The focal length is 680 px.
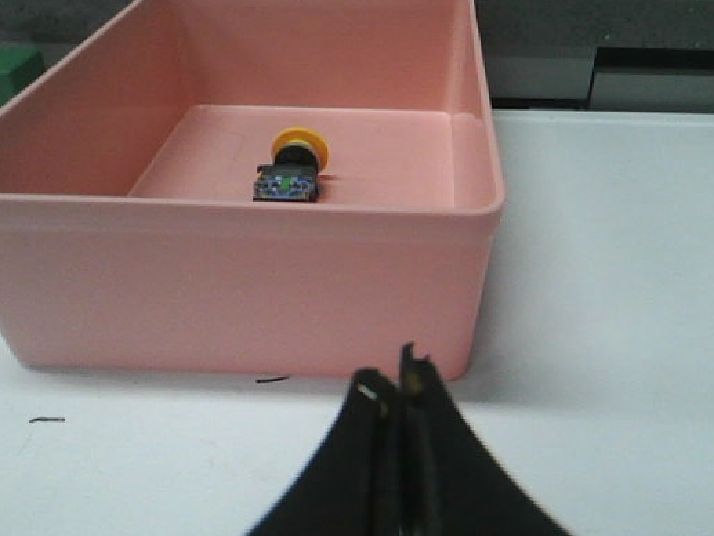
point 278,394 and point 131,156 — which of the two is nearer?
point 278,394

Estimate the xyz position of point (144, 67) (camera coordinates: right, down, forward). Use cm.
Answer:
(-15.0, -14.2, 48.3)

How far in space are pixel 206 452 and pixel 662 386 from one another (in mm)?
211

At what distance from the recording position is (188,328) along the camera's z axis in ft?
1.019

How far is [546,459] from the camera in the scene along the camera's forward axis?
29.2 cm

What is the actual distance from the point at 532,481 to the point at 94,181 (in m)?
0.301

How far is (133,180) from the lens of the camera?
468 mm

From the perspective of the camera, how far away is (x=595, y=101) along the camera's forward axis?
0.568 meters

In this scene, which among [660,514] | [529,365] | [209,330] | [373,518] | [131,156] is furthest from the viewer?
[131,156]

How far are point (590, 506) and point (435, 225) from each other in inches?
5.01

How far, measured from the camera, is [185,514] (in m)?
0.277

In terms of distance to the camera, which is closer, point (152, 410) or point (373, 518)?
point (373, 518)

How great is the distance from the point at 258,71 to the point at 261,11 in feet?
0.158

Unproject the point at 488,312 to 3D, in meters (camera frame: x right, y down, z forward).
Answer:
(0.071, 0.024, 0.366)

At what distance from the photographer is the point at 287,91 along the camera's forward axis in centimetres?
56.0

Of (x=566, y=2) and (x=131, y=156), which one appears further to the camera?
(x=566, y=2)

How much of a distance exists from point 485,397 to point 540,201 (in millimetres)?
186

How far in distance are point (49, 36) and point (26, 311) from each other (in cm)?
34.9

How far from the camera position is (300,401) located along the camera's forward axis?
0.320 m

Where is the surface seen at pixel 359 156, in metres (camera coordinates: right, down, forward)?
(0.002, -0.083, 0.503)

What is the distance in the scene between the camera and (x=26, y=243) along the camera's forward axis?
0.287 meters

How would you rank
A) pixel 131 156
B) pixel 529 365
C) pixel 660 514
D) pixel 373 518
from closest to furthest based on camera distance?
pixel 373 518
pixel 660 514
pixel 529 365
pixel 131 156

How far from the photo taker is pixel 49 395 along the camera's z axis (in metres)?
0.328
